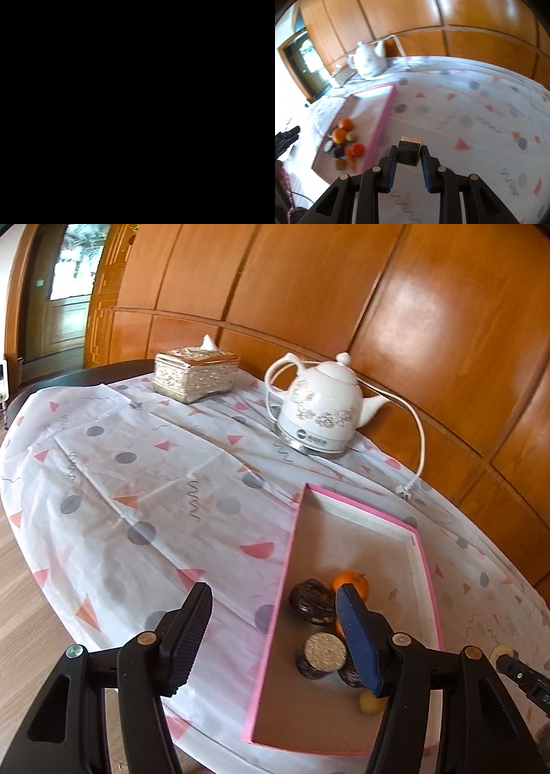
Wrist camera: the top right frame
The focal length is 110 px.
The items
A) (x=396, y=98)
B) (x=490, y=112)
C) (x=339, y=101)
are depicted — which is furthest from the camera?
(x=339, y=101)

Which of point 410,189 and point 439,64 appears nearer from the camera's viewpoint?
point 410,189

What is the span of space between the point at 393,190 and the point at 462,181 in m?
0.129

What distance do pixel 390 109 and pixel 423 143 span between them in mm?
128

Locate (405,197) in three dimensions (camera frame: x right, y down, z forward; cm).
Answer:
(-1.0, 13.3, 12.9)

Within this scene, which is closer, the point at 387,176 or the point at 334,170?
the point at 387,176

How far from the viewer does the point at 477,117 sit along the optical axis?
208mm

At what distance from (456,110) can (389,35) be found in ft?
1.547

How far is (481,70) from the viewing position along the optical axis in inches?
11.30

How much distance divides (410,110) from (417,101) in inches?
1.31

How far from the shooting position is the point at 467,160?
153 mm

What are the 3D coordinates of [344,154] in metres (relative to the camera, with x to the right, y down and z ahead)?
(-0.148, 0.089, 0.189)

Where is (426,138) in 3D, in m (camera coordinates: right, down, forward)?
(0.026, 0.049, 0.201)

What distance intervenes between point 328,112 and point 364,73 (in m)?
0.256

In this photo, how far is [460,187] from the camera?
58mm

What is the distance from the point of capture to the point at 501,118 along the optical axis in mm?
186

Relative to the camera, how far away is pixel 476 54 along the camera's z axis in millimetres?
317

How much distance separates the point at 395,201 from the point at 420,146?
0.371 ft

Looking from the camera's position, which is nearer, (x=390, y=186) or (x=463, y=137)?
(x=390, y=186)

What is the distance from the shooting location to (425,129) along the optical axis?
0.215 metres

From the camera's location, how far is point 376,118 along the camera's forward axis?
263mm

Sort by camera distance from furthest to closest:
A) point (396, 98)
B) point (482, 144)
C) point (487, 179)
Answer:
1. point (396, 98)
2. point (482, 144)
3. point (487, 179)

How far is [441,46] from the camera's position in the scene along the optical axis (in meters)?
0.370
